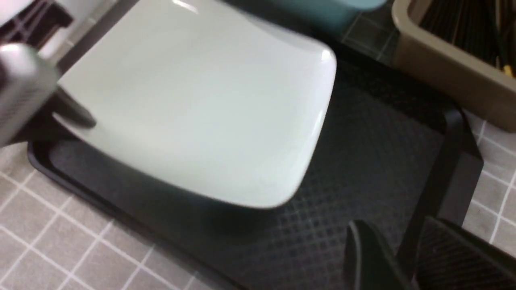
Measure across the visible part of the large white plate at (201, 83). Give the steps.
True size: about 25.2 cm
Edges: (90, 50), (316, 141)
Apparent size = sqrt((316 - 90)^2 + (141 - 50)^2) = 244 px
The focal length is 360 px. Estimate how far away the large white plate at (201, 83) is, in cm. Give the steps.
Distance from the camera = focal length * true size / apparent size = 360 * 25.2 / 244 = 37.2 cm
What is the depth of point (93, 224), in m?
0.35
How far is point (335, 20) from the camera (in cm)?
41.7
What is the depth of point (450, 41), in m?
0.46
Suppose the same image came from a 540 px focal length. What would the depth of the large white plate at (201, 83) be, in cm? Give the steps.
Distance from the camera = focal length * true size / apparent size = 540 * 25.2 / 244 = 55.8 cm
